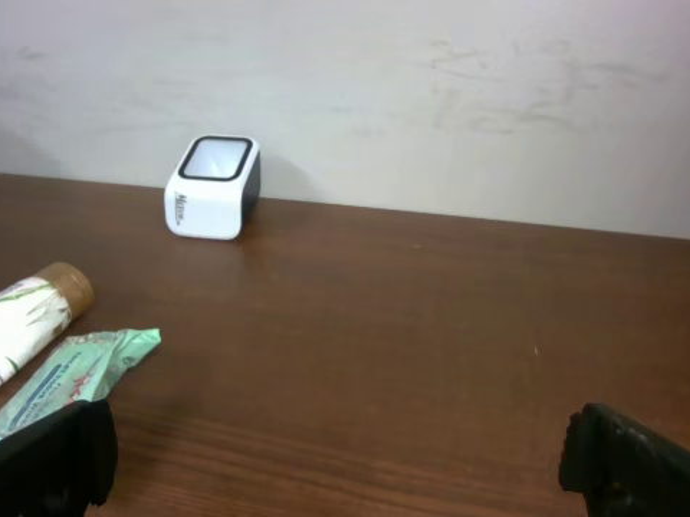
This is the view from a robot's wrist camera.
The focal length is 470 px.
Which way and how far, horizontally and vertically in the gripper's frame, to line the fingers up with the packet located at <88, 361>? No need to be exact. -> left: 0.16m and down: 0.12m
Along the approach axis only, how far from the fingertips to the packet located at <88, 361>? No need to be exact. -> 0.17m
